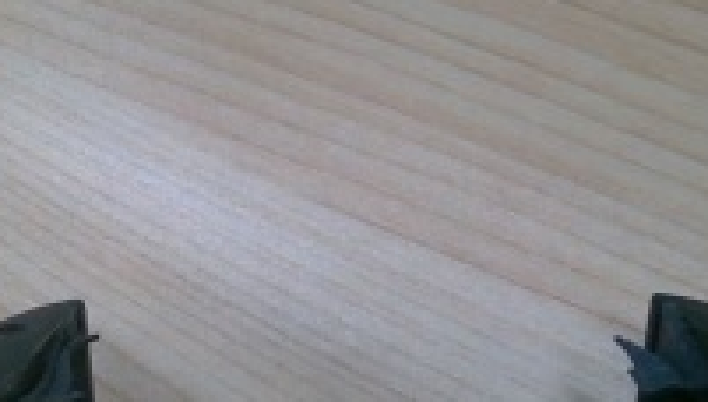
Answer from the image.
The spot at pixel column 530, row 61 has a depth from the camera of 15 centimetres.
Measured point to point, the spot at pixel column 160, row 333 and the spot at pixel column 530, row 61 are 9 centimetres apart.
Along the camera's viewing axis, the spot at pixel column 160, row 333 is 12 centimetres out.
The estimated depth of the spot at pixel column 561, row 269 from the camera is 13 centimetres.
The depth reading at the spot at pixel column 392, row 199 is 13 centimetres.
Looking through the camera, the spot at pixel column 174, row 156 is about 14 centimetres away.
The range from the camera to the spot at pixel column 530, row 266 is 13 centimetres.
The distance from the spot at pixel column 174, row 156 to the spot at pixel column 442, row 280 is 5 centimetres.
